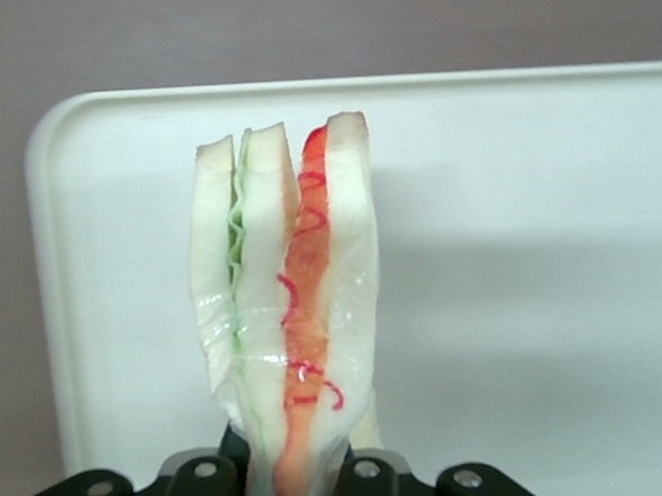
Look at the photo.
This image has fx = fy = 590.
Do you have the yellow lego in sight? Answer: nope
Find the distance between the sandwich and the camera. Give it in centimeters. Don't guess: give "missing" if it isn't shown. Answer: I'd say 13.0 cm.
What's the z-distance of the point at (636, 351) from the camera? Give it in centimeters. Answer: That's 28.5 cm.
Is the point at (231, 209) nearer to the point the photo was taken from than the point at (658, 6)? Answer: yep
Give a pixel on the tray, and its distance along the optical axis in centimeters. Don't guess: give "missing" if it isn't shown. Answer: (606, 318), 28.2 cm
